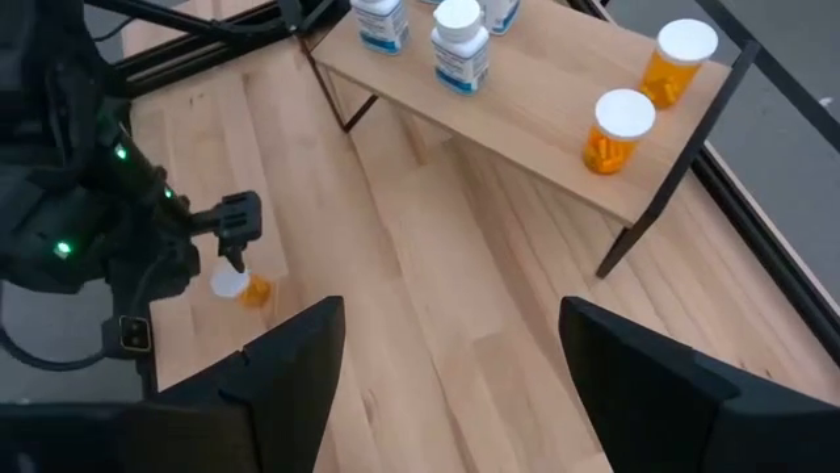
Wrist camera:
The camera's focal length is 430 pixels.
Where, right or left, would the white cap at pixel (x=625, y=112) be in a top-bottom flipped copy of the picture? right
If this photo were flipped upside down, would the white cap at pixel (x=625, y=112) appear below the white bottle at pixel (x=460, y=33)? no
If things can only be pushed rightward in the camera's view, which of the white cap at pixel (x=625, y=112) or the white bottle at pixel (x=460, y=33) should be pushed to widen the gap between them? the white cap
